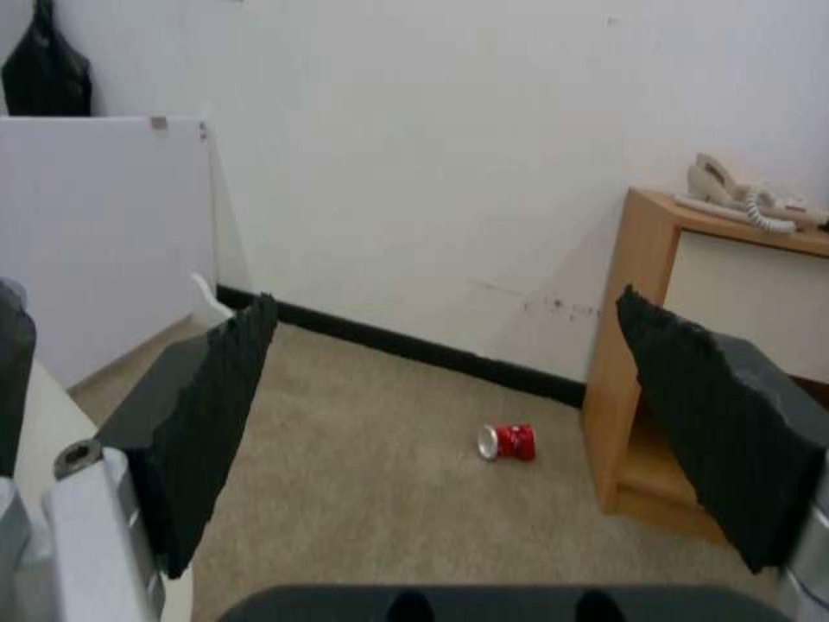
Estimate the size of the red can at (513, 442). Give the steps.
Physical size ≈ 12.1 cm
Edges: (477, 442), (534, 442)
Size in pixels = 534 - 477 = 57 px
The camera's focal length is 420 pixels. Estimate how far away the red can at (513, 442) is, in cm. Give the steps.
Distance = focal length · physical size / size in pixels = 420 · 12.1 / 57 = 89.2 cm
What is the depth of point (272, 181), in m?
1.147
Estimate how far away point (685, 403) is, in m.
0.096
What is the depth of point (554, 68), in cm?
92.3
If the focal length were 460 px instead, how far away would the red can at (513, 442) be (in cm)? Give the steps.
Distance = focal length · physical size / size in pixels = 460 · 12.1 / 57 = 97.6 cm
